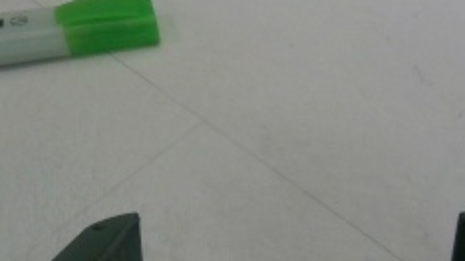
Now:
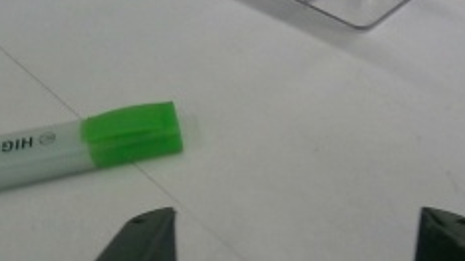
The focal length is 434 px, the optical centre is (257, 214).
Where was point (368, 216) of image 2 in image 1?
[343, 102]
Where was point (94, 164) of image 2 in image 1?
[68, 51]
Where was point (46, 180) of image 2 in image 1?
[18, 66]
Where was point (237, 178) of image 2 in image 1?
[215, 68]
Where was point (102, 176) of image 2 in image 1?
[77, 64]
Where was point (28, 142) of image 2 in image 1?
out of view
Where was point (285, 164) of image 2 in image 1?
[262, 58]
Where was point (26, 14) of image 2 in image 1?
out of view
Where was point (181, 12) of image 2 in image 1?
out of view
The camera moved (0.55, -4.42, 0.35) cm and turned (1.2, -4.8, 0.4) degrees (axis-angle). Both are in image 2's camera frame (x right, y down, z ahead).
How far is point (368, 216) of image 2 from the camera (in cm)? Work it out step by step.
Same point in image 1: (343, 102)
Lens distortion: small
With the camera's turn undone = (343, 102) rotated by (-1.2, 4.8, -0.4) degrees = (380, 109)
Shift in y = 109 - 216 = -107 px
Pixels from centre = 109 - 214 = -105 px
Depth = (focal length × move down - pixels from centre × move ahead) / shift = (434 × (-4.42) - (-105) × 0.35) / (-107) = (-1918.28 - (-36.75)) / (-107) = -1881.53 / (-107) = 17.6 cm
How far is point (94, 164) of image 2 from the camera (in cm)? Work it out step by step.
Same point in image 1: (68, 51)
Lens distortion: small
With the camera's turn undone = (68, 51) rotated by (-1.2, 4.8, -0.4) degrees = (110, 67)
Shift in y = 67 - 164 = -97 px
Pixels from centre = 67 - 214 = -147 px
Depth = (focal length × move down - pixels from centre × move ahead) / shift = (434 × (-4.42) - (-147) × 0.35) / (-97) = (-1918.28 - (-51.45)) / (-97) = -1866.83 / (-97) = 19.2 cm
